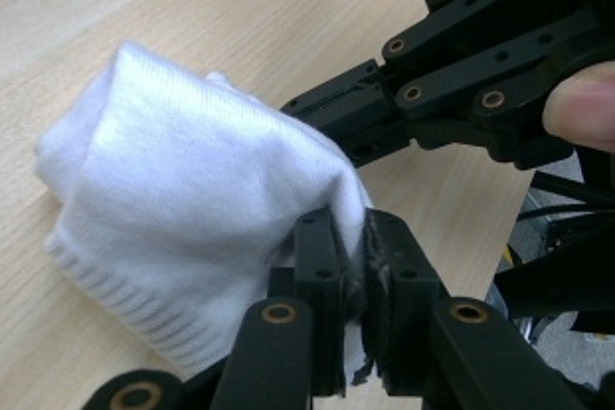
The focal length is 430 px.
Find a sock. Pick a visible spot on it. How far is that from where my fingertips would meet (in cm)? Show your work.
Where the fingertips would meet: pixel (349, 242), depth ≈ 11.4 cm
Sock: pixel (190, 205), depth ≈ 8.0 cm
Ahead = object depth − fingertip depth = 8.0 − 11.4 = -3.4 cm
Right of the fingertips ≈ -3.2 cm
Down from the fingertips ≈ -0.9 cm
Distance = √(ahead² + right² + down²) = √((-3.4)² + (-3.2)² + (-0.9)²) = 4.8 cm
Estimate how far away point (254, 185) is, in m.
0.082
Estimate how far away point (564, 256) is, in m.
0.408
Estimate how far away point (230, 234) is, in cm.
8.4
